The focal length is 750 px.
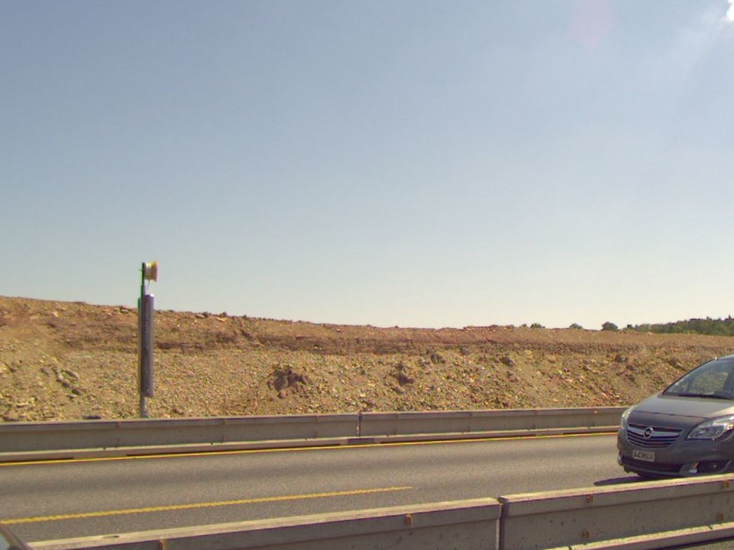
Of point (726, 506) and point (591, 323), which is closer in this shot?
point (726, 506)

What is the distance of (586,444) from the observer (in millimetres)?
11786

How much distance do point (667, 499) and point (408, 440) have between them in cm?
665

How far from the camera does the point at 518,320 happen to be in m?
51.9

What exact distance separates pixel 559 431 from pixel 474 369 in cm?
734

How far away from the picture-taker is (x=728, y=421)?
8067 millimetres

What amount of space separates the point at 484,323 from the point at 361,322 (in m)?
9.39

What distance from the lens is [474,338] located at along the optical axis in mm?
47836

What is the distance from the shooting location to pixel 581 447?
11430 millimetres

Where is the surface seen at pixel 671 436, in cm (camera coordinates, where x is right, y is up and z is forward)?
(362, -182, 855)

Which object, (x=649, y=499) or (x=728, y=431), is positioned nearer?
(x=649, y=499)

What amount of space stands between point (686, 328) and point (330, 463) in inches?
2243

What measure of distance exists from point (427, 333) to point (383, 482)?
3831 centimetres

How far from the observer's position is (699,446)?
326 inches

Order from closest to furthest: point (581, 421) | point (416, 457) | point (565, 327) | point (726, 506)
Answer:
1. point (726, 506)
2. point (416, 457)
3. point (581, 421)
4. point (565, 327)

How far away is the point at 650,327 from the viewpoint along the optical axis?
5765 centimetres

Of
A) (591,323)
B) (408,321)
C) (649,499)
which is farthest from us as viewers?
(591,323)

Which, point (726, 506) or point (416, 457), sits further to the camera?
point (416, 457)

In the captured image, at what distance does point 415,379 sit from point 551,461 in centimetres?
958

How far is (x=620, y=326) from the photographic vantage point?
56000 millimetres

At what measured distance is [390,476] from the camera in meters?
8.64

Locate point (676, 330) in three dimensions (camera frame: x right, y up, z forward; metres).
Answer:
(24.86, -4.19, 58.58)

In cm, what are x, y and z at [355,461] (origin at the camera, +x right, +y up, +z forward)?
(-14, -233, 967)
